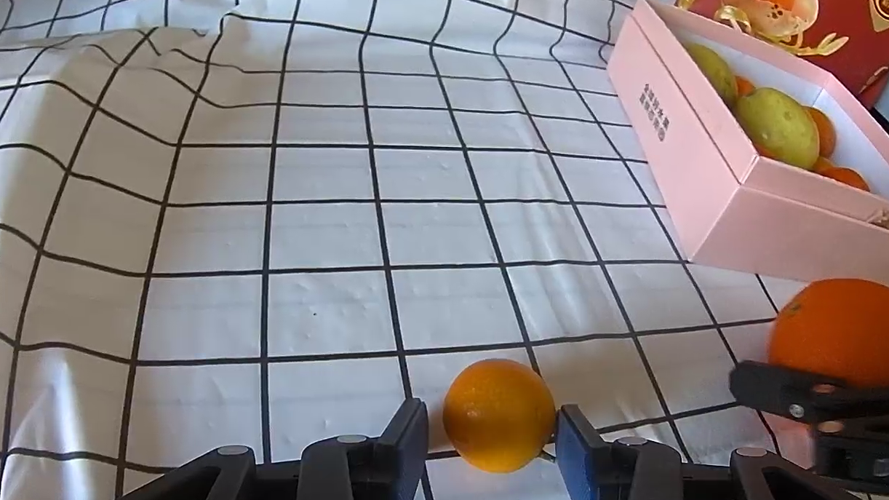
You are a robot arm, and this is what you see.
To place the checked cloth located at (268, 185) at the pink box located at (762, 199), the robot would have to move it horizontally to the right in the image.
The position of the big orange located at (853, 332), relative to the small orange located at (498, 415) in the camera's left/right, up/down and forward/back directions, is 5.3 inches right, 0.7 inches up and 1.1 inches forward.
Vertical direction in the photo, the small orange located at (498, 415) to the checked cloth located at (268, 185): up.
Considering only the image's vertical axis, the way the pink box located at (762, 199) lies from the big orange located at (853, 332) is up.
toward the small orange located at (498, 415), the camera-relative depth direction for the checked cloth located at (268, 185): closer
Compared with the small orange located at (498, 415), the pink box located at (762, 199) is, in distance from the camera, farther.
